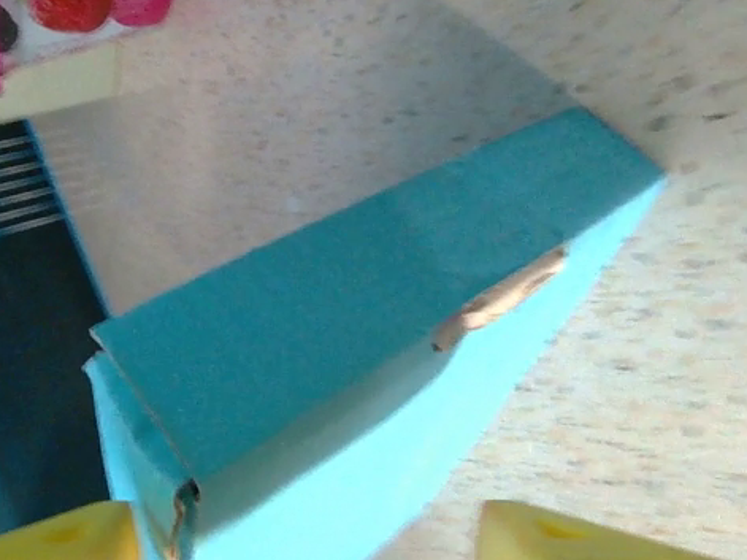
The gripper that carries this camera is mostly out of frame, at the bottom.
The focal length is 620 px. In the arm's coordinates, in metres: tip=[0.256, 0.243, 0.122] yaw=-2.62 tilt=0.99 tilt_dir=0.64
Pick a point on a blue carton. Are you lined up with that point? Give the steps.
Blue carton: pixel (287, 414)
Going straight down, the gripper lands at: (702, 307)
Offset right in the picture ≈ -0.007 m
Offset up in the picture ≈ 0.019 m (as if seen from straight overhead; perspective puts the point's pixel below the landing spot)
Picture right, in the arm's axes = (cos(yaw), sin(yaw)) = (cos(-2.62), sin(-2.62)) = (-0.867, -0.498)
Picture up, in the arm's axes = (-sin(yaw), cos(yaw)) = (0.498, -0.867)
Move = offset right * picture right + offset up * picture up = -0.007 * (-0.867, -0.498) + 0.019 * (0.498, -0.867) = (0.016, -0.013) m
Target = tip + move = (0.256, 0.243) + (0.016, -0.013) = (0.272, 0.230) m
Distance to move = sqrt(0.016^2 + (-0.013)^2) = 0.021 m
Lined up (within 0.02 m)? 0.021 >= 0.02, so no
